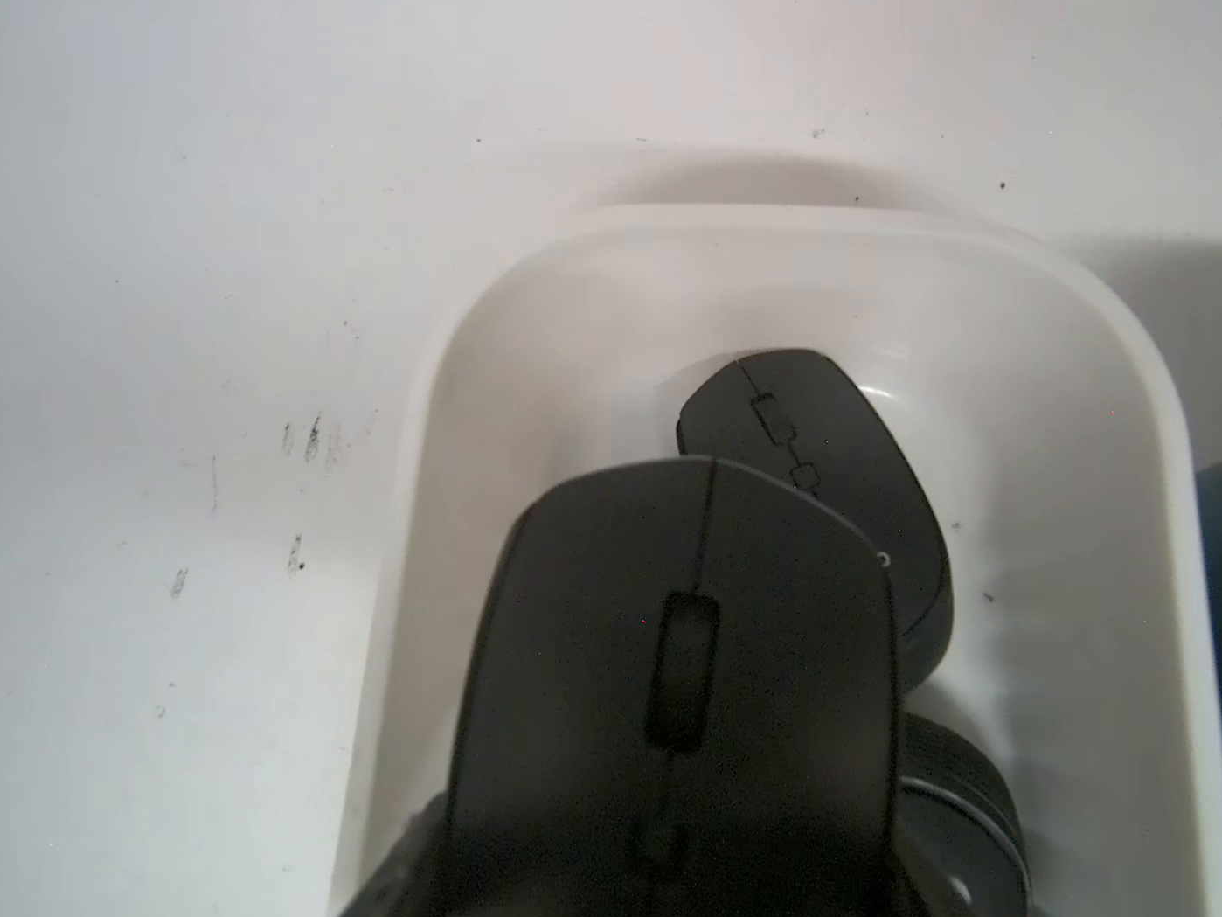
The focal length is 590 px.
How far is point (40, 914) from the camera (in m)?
0.179
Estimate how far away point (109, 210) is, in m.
0.231
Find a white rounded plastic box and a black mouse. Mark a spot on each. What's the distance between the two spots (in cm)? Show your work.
White rounded plastic box: at (999, 357), depth ≈ 14.7 cm
Black mouse: at (778, 413), depth ≈ 16.6 cm
Offset in the image plane ≈ 5.2 cm
Depth offset = 16.6 - 14.7 = 1.9 cm
Distance = sqrt(offset in the image plane^2 + depth offset^2) = sqrt(5.2^2 + 1.9^2) = 5.5 cm
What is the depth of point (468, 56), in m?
0.233
